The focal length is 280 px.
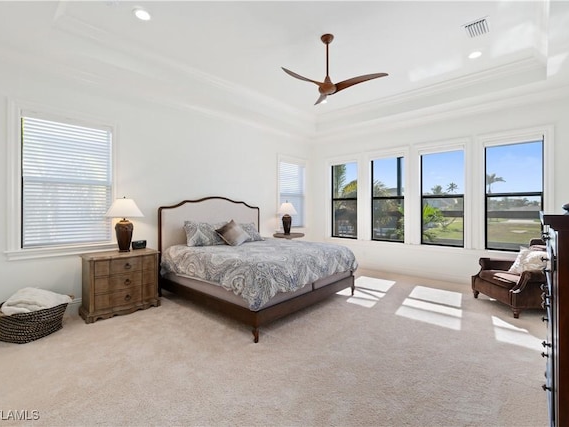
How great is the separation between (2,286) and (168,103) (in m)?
2.98

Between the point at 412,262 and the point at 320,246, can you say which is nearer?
the point at 320,246

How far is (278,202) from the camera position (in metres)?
6.02

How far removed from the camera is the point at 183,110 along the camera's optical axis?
4491 millimetres

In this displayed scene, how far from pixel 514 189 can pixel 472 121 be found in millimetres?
1273

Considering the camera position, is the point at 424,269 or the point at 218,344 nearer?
the point at 218,344

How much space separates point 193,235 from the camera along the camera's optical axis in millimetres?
4137

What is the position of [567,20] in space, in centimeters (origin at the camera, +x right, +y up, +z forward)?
(233, 159, 229)

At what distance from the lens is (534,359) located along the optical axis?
90.7 inches

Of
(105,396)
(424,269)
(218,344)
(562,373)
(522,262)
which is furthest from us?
(424,269)

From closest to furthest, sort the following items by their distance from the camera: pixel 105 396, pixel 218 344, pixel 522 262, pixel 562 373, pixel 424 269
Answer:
1. pixel 562 373
2. pixel 105 396
3. pixel 218 344
4. pixel 522 262
5. pixel 424 269

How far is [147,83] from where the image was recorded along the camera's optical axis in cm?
387

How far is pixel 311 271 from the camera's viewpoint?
3.30m

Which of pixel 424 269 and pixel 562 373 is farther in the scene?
pixel 424 269

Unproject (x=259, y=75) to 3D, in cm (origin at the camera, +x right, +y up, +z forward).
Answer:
(-36, 203, 417)

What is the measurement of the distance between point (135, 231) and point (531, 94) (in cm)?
589

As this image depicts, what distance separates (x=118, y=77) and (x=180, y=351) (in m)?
3.37

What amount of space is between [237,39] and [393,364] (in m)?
3.67

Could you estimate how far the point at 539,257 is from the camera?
3216 millimetres

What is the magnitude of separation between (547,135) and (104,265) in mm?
6065

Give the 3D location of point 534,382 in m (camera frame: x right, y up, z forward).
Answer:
(1.81, -1.22, 2.01)

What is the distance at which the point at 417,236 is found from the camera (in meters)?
5.24

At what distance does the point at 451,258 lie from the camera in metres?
4.80
